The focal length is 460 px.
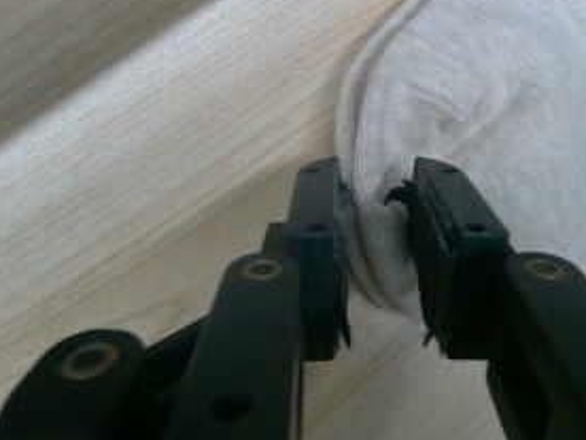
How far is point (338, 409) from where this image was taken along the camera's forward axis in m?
0.110

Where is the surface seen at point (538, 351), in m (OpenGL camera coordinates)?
(0.032, -0.017, -0.058)

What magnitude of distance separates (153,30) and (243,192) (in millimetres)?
41

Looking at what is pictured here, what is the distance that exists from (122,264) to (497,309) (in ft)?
0.255

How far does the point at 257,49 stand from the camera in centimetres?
10.8

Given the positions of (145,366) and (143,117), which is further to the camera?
(143,117)

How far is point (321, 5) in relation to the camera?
11.0cm

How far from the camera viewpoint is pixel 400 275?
0.315 feet

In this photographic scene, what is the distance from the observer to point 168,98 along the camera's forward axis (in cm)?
10.6

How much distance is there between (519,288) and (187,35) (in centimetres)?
8.8

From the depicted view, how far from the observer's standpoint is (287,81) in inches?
4.29

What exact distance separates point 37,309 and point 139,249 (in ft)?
0.078

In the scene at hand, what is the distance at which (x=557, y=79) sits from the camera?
100mm

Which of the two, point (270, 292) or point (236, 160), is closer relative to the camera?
point (270, 292)

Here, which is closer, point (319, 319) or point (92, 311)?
point (319, 319)

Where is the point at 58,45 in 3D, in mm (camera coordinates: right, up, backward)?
(-50, 38, -104)

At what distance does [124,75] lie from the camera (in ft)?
0.346

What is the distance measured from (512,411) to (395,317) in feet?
0.150

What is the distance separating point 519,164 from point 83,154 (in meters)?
0.096

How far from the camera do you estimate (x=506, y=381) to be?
0.069m

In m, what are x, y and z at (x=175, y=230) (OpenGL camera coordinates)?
(-0.026, -0.002, -0.106)
